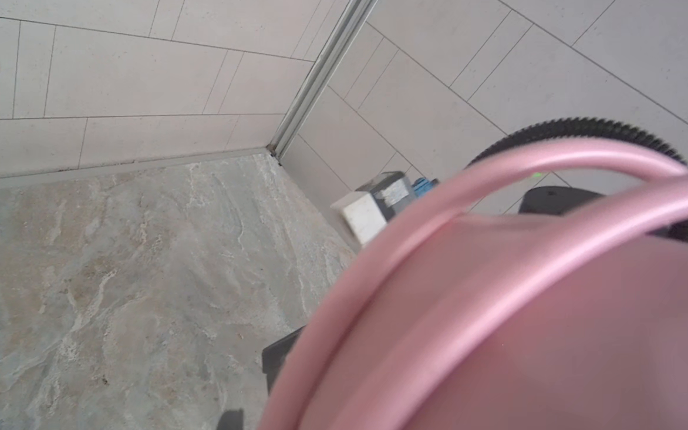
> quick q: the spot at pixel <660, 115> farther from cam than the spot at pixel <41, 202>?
yes
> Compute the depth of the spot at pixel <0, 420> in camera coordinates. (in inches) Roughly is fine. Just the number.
11
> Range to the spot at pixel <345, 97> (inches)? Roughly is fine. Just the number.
32
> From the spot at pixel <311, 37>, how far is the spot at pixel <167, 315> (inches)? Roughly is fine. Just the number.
21
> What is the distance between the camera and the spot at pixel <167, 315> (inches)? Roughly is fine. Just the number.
18
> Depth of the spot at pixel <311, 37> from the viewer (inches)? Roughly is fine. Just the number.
29
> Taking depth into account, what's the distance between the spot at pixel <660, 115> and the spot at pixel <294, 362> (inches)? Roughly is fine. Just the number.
27
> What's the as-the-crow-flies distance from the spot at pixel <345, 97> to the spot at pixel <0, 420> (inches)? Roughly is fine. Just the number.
28
